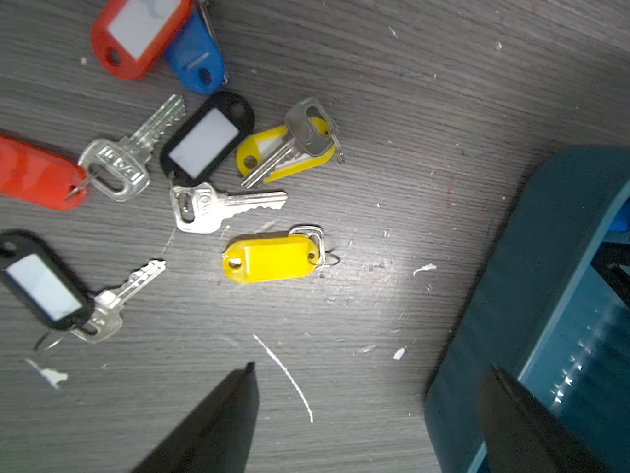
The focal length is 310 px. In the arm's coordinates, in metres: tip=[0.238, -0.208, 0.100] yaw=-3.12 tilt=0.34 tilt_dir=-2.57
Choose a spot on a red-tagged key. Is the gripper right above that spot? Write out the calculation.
Red-tagged key: at (147, 11)
Where the gripper would land: (316, 267)
Gap right in the picture ~ -0.061 m
Gap up in the picture ~ 0.111 m
Picture right, in the arm's axes = (cos(yaw), sin(yaw)) = (cos(-3.12), sin(-3.12)) = (-1.000, -0.022)
Picture up, in the arm's axes = (-sin(yaw), cos(yaw)) = (0.022, -1.000)
Move = gap right * picture right + gap up * picture up = -0.061 * (-1.000, -0.022) + 0.111 * (0.022, -1.000) = (0.063, -0.110) m
Goal = tip + move = (0.238, -0.208) + (0.063, -0.110) = (0.301, -0.318) m
Distance to move = sqrt(0.063**2 + (-0.110)**2) = 0.127 m
Lined up (within 0.02 m)? 0.127 >= 0.02, so no
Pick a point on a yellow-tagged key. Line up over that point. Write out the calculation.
Yellow-tagged key: at (288, 256)
Where the gripper would land: (316, 267)
Gap right in the picture ~ -0.016 m
Gap up in the picture ~ 0.008 m
Picture right, in the arm's axes = (cos(yaw), sin(yaw)) = (cos(-3.12), sin(-3.12)) = (-1.000, -0.022)
Picture up, in the arm's axes = (-sin(yaw), cos(yaw)) = (0.022, -1.000)
Move = gap right * picture right + gap up * picture up = -0.016 * (-1.000, -0.022) + 0.008 * (0.022, -1.000) = (0.016, -0.008) m
Goal = tip + move = (0.238, -0.208) + (0.016, -0.008) = (0.254, -0.216) m
Distance to move = sqrt(0.016**2 + (-0.008)**2) = 0.018 m
Lined up to begin with (within 0.02 m)? 0.018 < 0.02, so yes
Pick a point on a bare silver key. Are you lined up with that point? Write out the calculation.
Bare silver key: at (202, 207)
Where the gripper would land: (316, 267)
Gap right in the picture ~ -0.054 m
Gap up in the picture ~ 0.036 m
Picture right, in the arm's axes = (cos(yaw), sin(yaw)) = (cos(-3.12), sin(-3.12)) = (-1.000, -0.022)
Picture up, in the arm's axes = (-sin(yaw), cos(yaw)) = (0.022, -1.000)
Move = gap right * picture right + gap up * picture up = -0.054 * (-1.000, -0.022) + 0.036 * (0.022, -1.000) = (0.055, -0.035) m
Goal = tip + move = (0.238, -0.208) + (0.055, -0.035) = (0.293, -0.243) m
Distance to move = sqrt(0.055**2 + (-0.035)**2) = 0.065 m
Lined up (within 0.02 m)? 0.065 >= 0.02, so no
